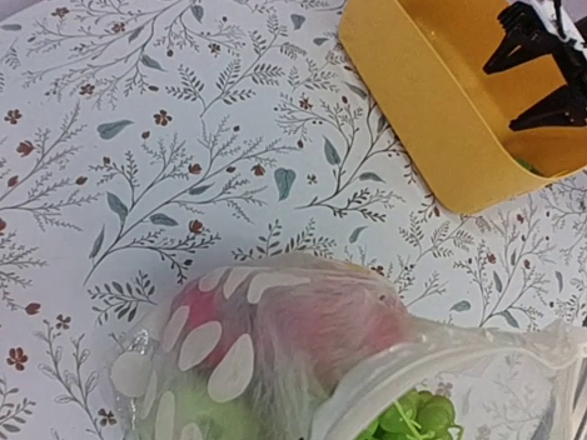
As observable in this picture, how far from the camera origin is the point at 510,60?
377 mm

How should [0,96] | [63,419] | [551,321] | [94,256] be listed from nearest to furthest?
[63,419]
[94,256]
[0,96]
[551,321]

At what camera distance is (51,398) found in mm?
252

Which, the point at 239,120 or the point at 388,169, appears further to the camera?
the point at 388,169

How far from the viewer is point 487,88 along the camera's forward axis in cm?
50.9

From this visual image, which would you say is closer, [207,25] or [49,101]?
[49,101]

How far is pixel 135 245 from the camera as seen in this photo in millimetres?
315

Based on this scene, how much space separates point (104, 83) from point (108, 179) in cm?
10.6

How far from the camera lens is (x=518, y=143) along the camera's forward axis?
48.0 centimetres

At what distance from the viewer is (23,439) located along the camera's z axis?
0.762 ft

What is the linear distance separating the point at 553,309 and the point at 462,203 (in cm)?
17.9

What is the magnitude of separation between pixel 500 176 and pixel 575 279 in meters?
0.235

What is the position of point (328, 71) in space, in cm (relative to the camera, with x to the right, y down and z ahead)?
(3.8, -16.3, 45.0)

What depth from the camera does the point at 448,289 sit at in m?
0.383

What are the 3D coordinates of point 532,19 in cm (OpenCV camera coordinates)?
(18.3, -15.9, 27.1)

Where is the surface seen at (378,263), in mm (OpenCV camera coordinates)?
(76, 38, 372)

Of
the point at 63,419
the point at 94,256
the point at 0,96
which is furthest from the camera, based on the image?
the point at 0,96

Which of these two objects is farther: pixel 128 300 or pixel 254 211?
pixel 254 211

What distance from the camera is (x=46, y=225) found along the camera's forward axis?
299 millimetres

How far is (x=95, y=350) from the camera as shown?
0.903ft

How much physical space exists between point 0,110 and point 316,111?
12.12 inches

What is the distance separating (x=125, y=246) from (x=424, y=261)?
265 millimetres

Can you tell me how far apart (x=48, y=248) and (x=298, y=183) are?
8.64 inches
